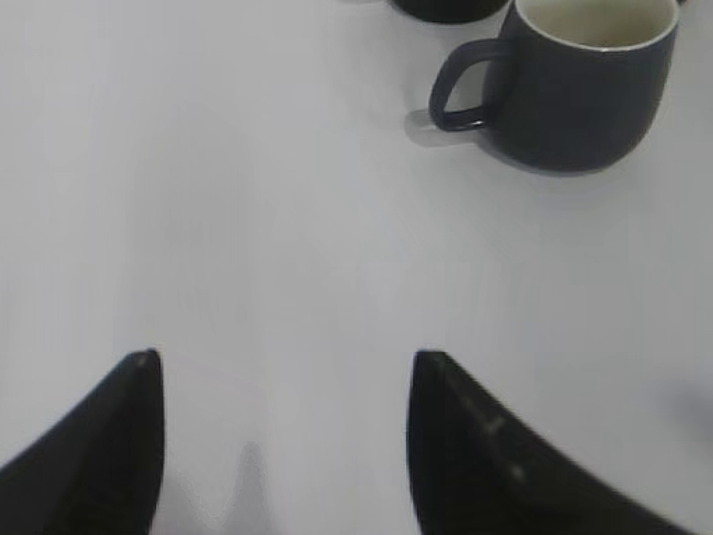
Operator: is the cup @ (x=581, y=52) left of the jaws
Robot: no
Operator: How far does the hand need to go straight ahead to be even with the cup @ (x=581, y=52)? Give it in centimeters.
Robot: Close to 23.1 cm.
